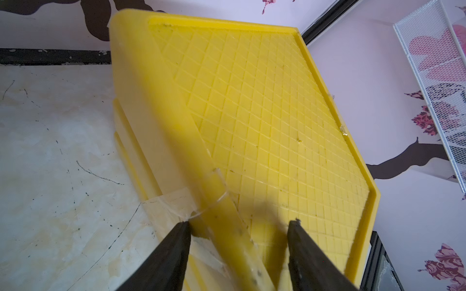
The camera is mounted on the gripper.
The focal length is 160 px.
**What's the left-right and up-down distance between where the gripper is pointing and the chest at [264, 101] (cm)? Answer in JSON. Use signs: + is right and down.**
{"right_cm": 2.1, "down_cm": -5.8}

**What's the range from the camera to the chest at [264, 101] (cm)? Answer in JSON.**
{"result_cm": 11.6}

